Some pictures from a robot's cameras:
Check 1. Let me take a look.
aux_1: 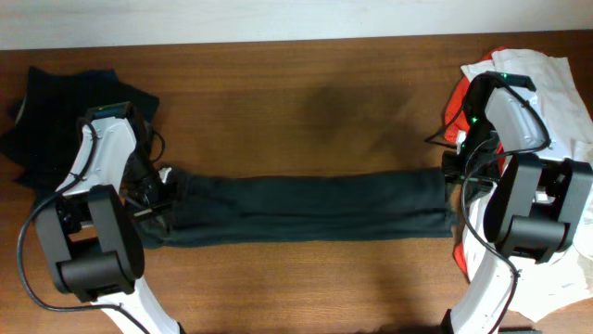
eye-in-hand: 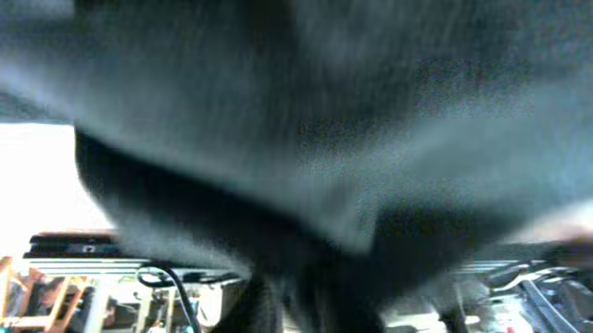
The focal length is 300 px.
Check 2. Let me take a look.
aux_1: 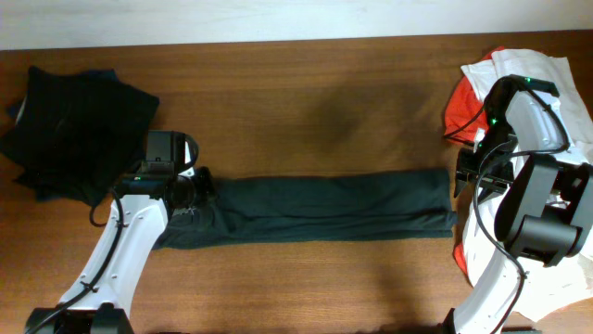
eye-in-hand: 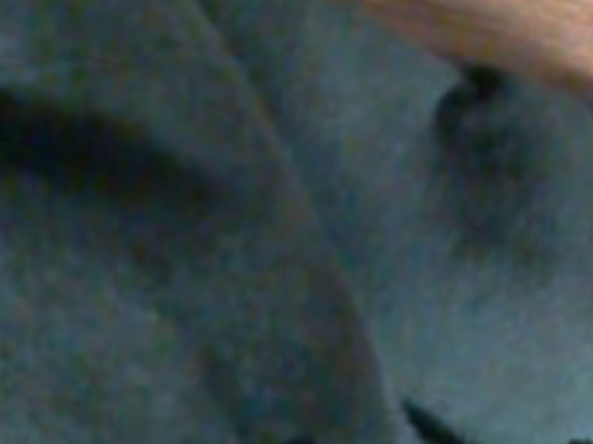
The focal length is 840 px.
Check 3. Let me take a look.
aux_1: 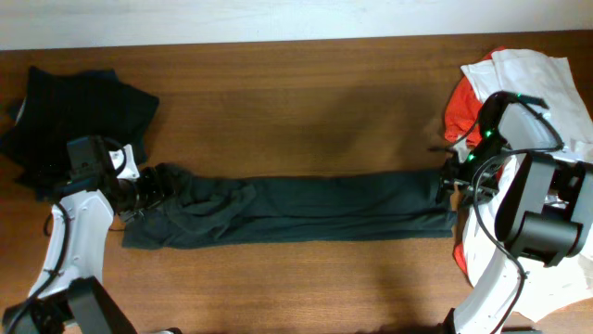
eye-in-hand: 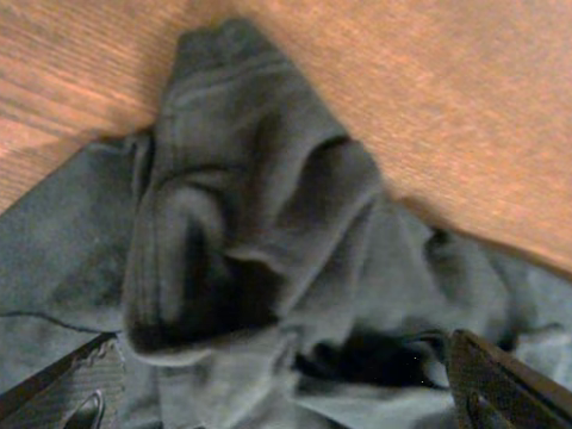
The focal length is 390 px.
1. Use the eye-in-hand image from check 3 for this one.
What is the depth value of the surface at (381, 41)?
181 mm
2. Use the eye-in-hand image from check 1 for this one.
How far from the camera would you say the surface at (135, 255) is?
277 mm
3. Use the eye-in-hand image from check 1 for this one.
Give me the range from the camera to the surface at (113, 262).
276 mm
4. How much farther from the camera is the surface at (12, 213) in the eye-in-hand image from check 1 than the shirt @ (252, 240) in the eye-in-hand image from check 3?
76 mm
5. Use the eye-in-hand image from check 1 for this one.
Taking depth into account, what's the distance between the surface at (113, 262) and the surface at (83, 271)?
38 mm
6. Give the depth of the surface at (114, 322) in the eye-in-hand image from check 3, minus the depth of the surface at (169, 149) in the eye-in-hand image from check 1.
41 mm
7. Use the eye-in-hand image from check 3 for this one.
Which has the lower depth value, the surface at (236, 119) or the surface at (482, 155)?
the surface at (236, 119)
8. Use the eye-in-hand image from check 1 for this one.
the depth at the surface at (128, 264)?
281 mm
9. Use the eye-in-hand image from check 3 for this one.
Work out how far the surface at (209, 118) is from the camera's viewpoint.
155 mm
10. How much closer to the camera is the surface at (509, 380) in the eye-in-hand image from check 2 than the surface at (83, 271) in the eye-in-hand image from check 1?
125 mm
